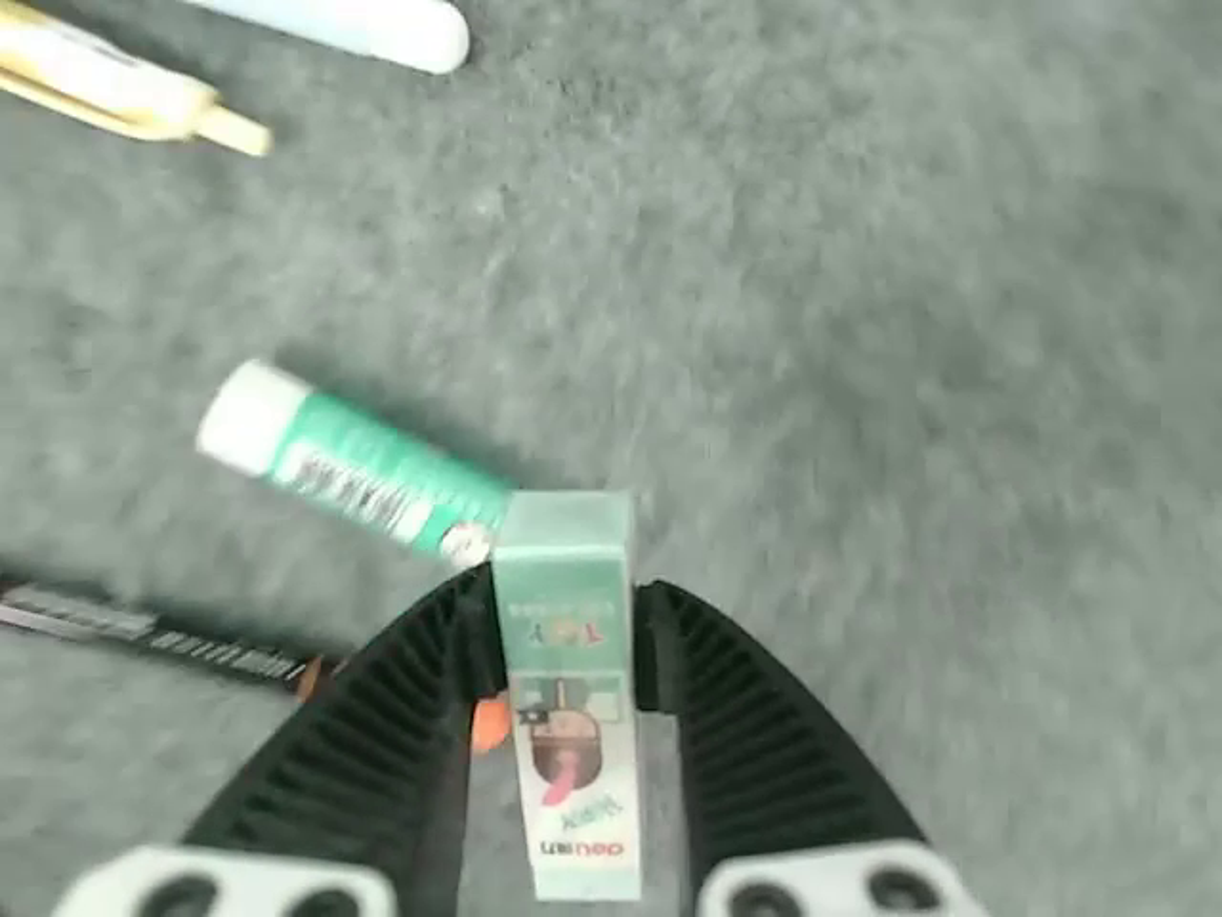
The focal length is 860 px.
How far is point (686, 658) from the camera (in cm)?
11.2
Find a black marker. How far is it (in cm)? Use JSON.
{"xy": [134, 629], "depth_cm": 19.0}
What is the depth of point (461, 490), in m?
0.167
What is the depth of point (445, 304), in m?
0.170
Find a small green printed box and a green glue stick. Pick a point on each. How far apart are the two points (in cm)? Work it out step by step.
Small green printed box: pixel (566, 719), depth ≈ 12.4 cm
Green glue stick: pixel (354, 480), depth ≈ 16.4 cm
Difference in the image plane ≈ 5.5 cm
Depth difference = 16.4 - 12.4 = 4.0 cm
Total distance = √(difference in the image plane² + depth difference²) = √(5.5² + 4.0²) = 6.8 cm
